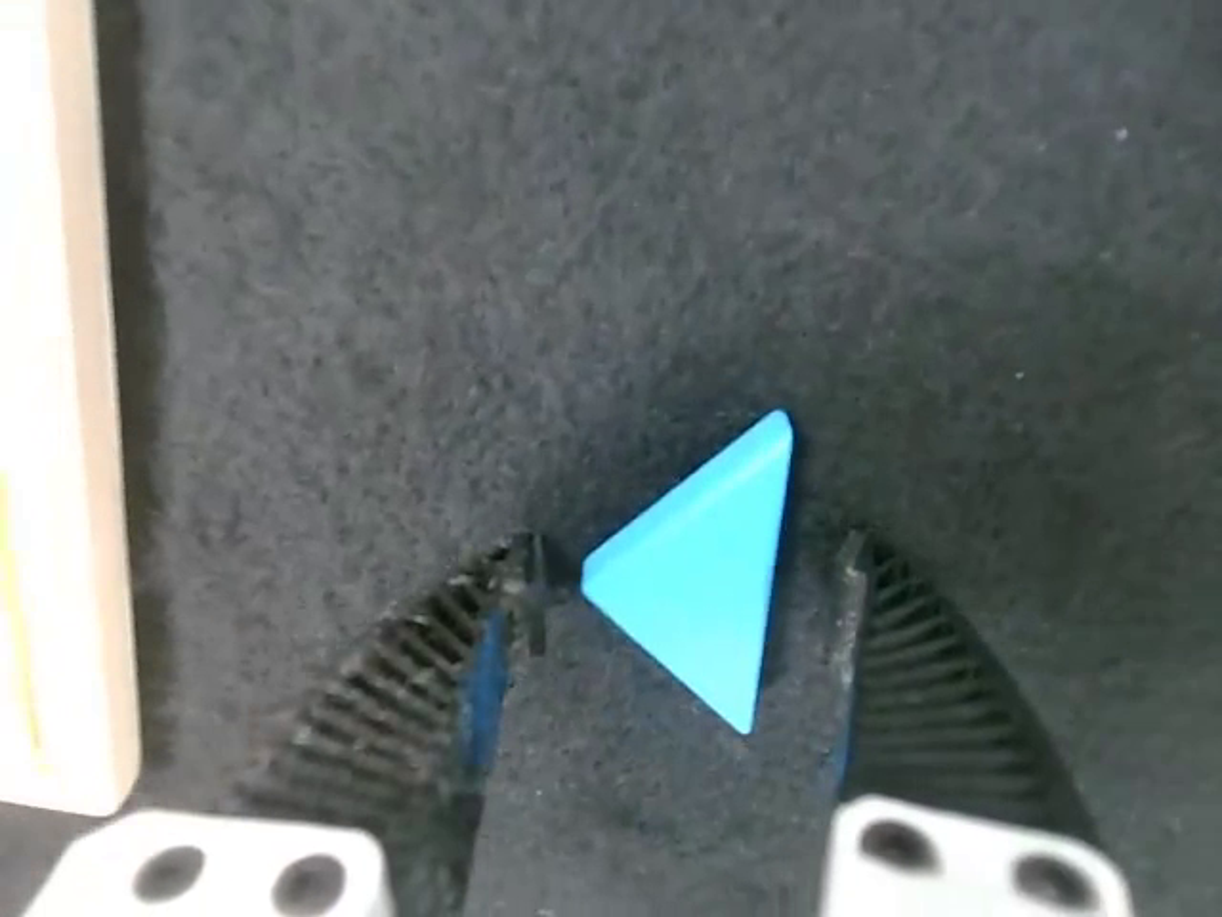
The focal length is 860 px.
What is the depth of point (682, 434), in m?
0.113
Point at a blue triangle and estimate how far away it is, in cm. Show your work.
Position in the image: (680, 577)
Endpoints: (599, 548), (773, 573)
Size in pixels = √((773 − 599)² + (573 − 548)²) = 176 px
Physical size ≈ 2.4 cm
Distance = focal length × physical size / size in pixels = 860 × 2.4 / 176 = 11.7 cm
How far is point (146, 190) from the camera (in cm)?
10.1
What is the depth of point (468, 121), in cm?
9.7
